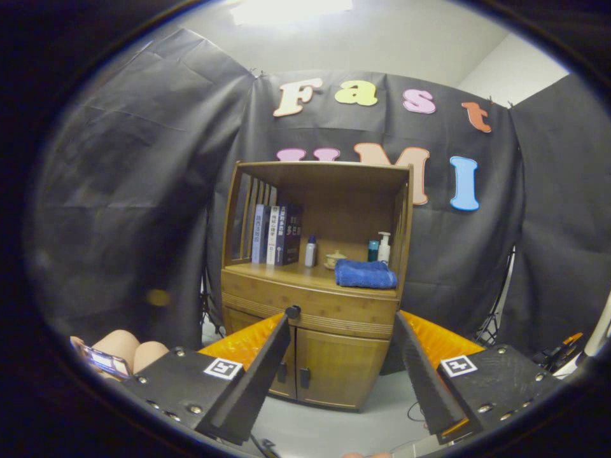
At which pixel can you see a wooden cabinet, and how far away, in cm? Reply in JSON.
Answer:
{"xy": [314, 287], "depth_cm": 53.9}

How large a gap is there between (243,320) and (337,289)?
0.337 meters

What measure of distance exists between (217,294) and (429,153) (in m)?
1.327

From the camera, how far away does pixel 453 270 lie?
2.480 feet

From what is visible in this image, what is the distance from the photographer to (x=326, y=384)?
51.8 cm

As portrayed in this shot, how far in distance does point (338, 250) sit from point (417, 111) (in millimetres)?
928

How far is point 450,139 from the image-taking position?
768mm

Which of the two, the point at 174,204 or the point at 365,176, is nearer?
the point at 365,176

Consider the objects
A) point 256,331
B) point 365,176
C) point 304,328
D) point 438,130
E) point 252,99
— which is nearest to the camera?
point 256,331

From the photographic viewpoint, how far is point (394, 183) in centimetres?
64.0

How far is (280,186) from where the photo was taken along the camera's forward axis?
914mm

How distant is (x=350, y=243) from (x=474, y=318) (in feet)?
2.834

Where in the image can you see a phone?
[104,361]

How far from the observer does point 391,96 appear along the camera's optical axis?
0.852 meters

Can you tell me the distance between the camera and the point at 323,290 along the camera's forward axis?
0.527 m

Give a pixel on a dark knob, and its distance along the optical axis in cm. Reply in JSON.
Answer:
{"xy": [293, 312], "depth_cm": 51.3}

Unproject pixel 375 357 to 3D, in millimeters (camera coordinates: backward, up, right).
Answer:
(-471, -432, 183)

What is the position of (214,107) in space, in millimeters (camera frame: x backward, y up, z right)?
(-842, 732, -525)

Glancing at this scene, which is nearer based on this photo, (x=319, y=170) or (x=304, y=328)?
(x=304, y=328)

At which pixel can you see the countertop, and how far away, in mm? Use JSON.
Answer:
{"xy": [288, 271], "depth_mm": 687}

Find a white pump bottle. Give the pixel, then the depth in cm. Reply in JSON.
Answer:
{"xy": [384, 247], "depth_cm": 72.7}

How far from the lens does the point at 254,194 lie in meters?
0.794

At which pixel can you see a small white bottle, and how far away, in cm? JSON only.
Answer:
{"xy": [310, 251], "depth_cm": 80.8}
